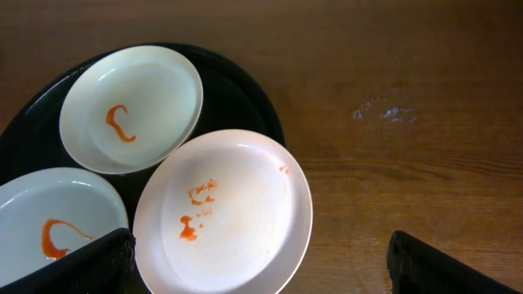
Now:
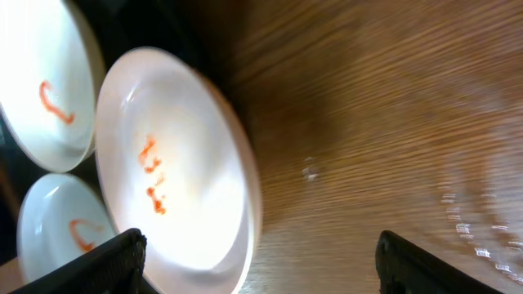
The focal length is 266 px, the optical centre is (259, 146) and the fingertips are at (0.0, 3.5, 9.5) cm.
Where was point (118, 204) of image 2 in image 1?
[142, 218]
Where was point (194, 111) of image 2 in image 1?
[266, 178]
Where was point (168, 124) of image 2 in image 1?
[236, 177]
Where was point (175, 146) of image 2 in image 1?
[234, 193]
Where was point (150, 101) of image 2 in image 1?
[230, 159]
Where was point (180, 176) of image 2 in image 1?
[227, 215]
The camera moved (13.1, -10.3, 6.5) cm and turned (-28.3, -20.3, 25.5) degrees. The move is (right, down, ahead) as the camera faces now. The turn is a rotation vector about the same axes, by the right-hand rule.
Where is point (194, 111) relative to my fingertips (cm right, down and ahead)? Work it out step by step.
Match in image 1: (266, 178)
Lens distortion: small
Corrected for the turn = (266, 178) rotated by (28.3, 20.3, -25.5) degrees = (351, 10)
Shift in x = 351 - 194 = 157 px
Pixels from centre = 351 - 259 = 92 px
Depth = (focal length × move right - pixels from centre × move ahead) / shift = (266 × 13.1 - 92 × 6.5) / 157 = (3484.6 - 598) / 157 = 2886.6 / 157 = 18.4 cm
Right of the camera = (x - centre x) × depth / focal length = (194 - 259) × 18.4 / 266 = -4.5 cm
Down from the camera = (y - centre y) × depth / focal length = (111 - 146) × 18.4 / 266 = -2.4 cm
From the fingertips = (right, down, depth) - fingertips = (-4.5, -2.4, 18.4) - (0.0, 3.5, 9.5) = (-4.5, -5.9, 8.9) cm
Between the fingers? no
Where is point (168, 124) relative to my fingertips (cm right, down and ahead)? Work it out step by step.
Match in image 1: (236, 177)
Lens distortion: small
Corrected for the turn = (236, 177) rotated by (28.3, 20.3, -25.5) degrees = (318, 27)
Shift in x = 318 - 168 = 150 px
Pixels from centre = 318 - 259 = 59 px
Depth = (focal length × move right - pixels from centre × move ahead) / shift = (266 × 13.1 - 59 × 6.5) / 150 = (3484.6 - 383.5) / 150 = 3101.1 / 150 = 20.7 cm
Right of the camera = (x - centre x) × depth / focal length = (168 - 259) × 20.7 / 266 = -7.1 cm
Down from the camera = (y - centre y) × depth / focal length = (124 - 146) × 20.7 / 266 = -1.7 cm
From the fingertips = (right, down, depth) - fingertips = (-7.1, -1.7, 20.7) - (0.0, 3.5, 9.5) = (-7.1, -5.2, 11.2) cm
Between the fingers? no
